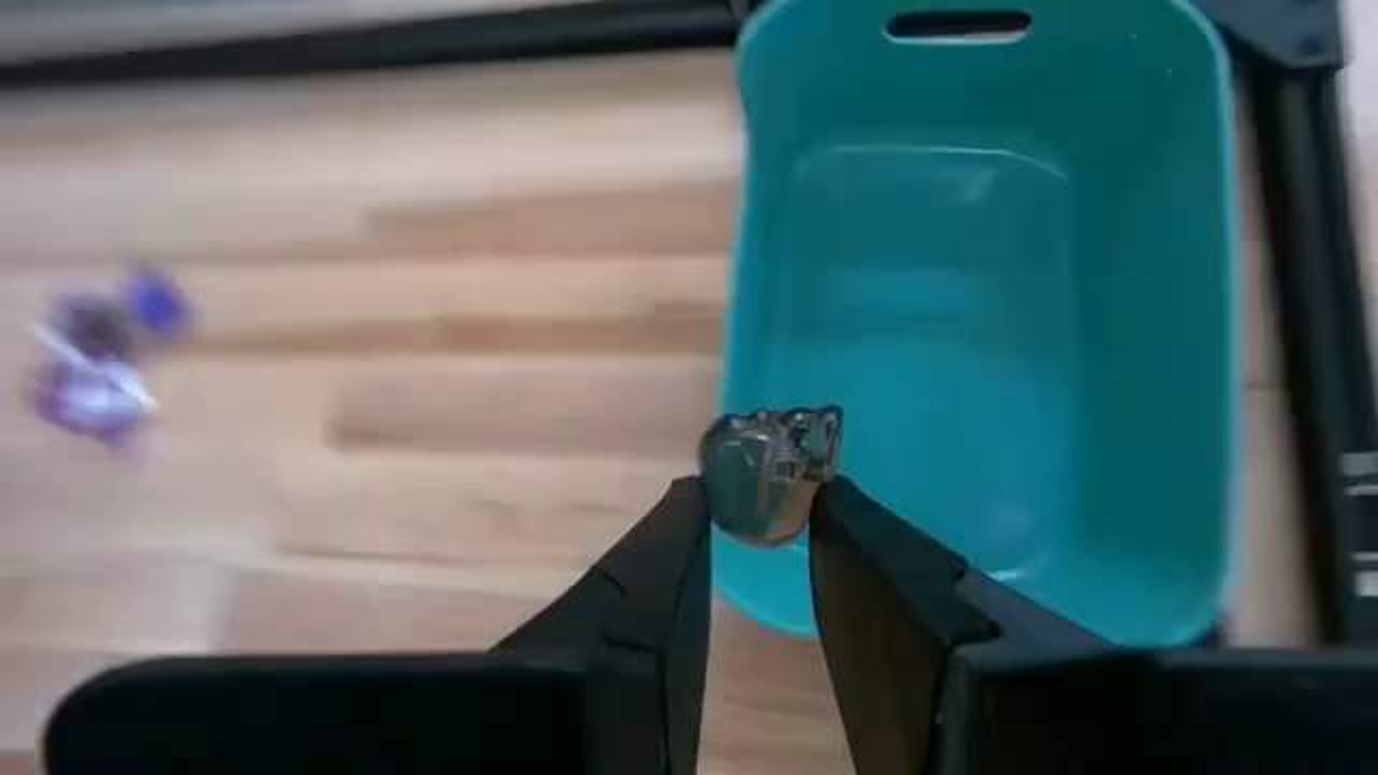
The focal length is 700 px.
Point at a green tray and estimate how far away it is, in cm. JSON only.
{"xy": [980, 323], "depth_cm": 27.3}
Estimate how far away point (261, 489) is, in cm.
31.6
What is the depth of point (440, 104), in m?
0.34
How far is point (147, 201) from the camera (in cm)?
35.4
